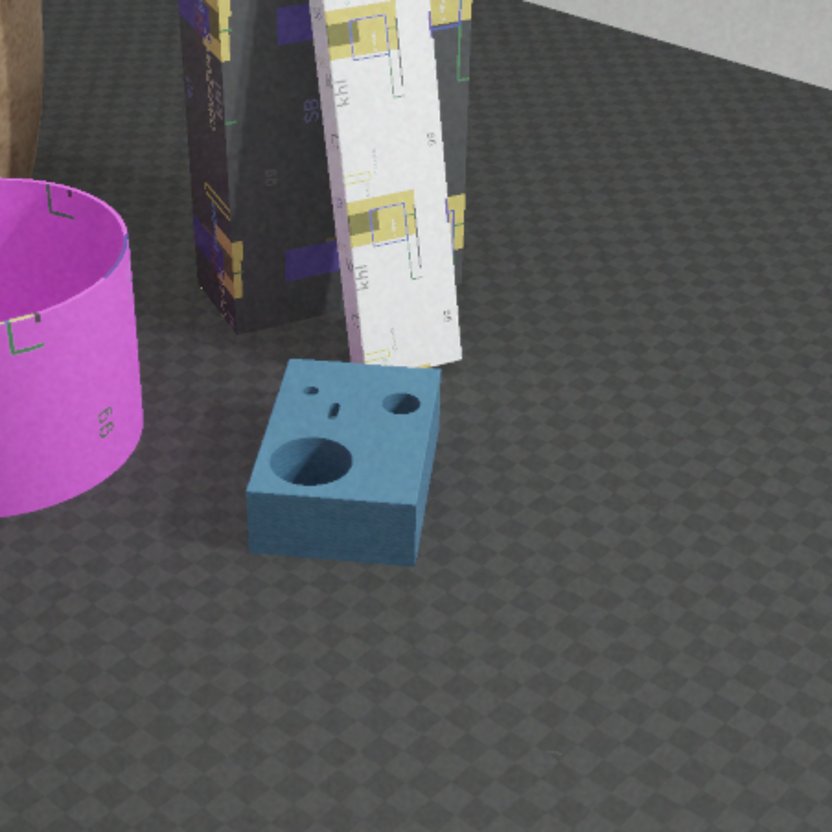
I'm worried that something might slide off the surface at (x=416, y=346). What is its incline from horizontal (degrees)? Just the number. 75
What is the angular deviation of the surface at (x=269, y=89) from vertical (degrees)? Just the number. 0
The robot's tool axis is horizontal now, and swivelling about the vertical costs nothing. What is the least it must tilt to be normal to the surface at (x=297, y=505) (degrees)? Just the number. 1
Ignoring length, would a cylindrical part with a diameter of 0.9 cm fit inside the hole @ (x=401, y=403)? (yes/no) Yes.
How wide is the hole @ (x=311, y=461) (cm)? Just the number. 3.3
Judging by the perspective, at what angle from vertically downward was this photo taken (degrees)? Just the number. 56
